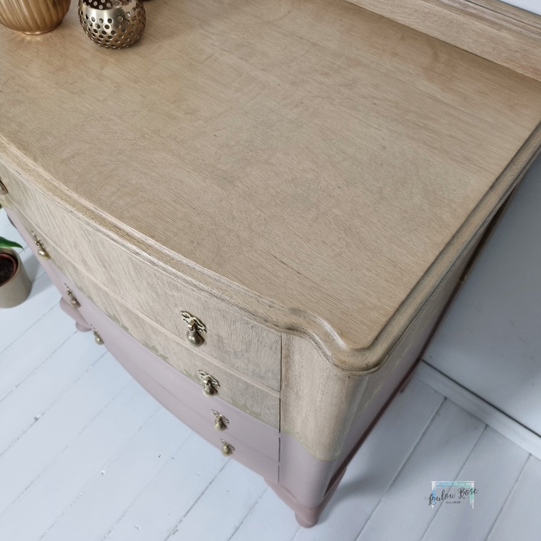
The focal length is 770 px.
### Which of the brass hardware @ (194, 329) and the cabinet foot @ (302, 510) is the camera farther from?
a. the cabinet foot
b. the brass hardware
a.

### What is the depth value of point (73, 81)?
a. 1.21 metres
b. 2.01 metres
a.

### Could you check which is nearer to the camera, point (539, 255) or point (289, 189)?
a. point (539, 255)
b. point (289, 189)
b.

